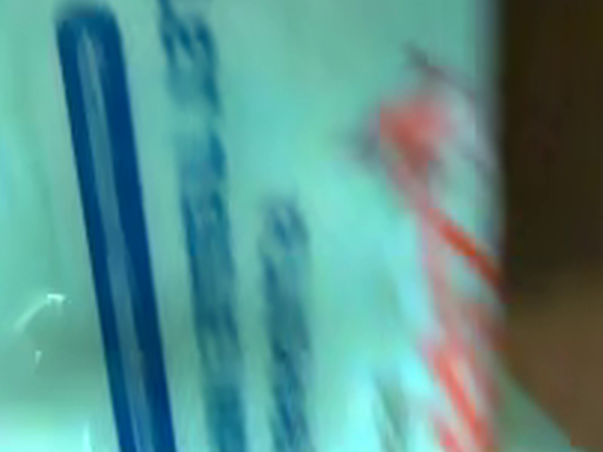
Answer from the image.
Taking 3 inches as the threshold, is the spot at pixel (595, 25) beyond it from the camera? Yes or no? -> yes
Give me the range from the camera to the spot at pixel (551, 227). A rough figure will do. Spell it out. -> five inches
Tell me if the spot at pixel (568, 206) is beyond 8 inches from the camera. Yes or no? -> no
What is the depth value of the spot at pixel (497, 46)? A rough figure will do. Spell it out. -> five inches
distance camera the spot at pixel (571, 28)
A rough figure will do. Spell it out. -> five inches
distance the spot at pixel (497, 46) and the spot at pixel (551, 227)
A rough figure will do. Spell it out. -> one inch
